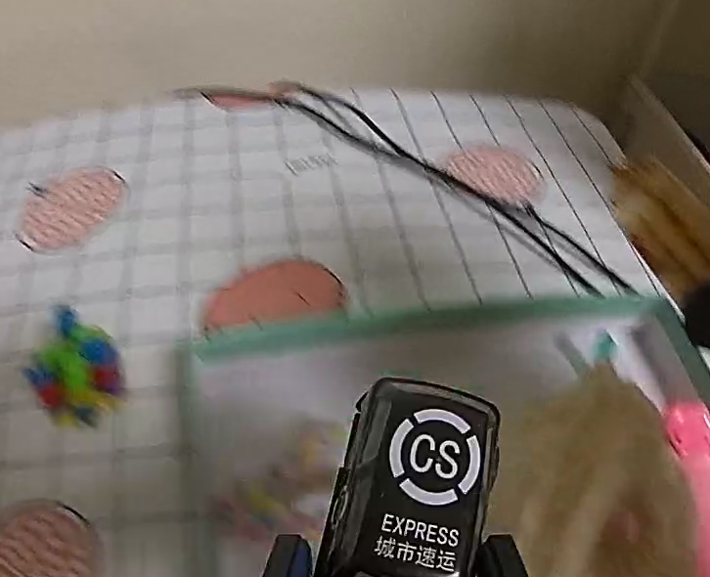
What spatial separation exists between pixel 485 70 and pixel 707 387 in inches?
13.93

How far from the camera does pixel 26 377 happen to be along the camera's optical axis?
0.247 m

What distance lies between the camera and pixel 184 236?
31.2 cm

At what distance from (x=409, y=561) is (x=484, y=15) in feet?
1.544

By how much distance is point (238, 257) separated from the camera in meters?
0.304

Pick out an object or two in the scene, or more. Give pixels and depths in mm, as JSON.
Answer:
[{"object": "black toy car", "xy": [417, 510], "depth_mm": 98}, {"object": "teal-rimmed white tray", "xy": [392, 327], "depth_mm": 254}]

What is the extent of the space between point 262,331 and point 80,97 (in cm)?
34.8

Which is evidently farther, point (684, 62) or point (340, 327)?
point (684, 62)

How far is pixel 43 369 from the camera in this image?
0.670 feet

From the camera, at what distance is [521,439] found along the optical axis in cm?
21.4

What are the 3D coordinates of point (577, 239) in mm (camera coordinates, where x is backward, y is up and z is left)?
(-341, 33, -131)

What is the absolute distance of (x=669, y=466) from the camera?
19.3 cm

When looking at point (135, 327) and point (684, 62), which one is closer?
point (135, 327)

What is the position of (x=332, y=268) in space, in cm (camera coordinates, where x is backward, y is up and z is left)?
(-30.4, 1.0, 1.2)

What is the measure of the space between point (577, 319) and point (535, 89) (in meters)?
0.319

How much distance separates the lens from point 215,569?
19.7 centimetres

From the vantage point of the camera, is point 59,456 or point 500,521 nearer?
point 500,521

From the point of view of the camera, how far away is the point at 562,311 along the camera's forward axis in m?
0.271
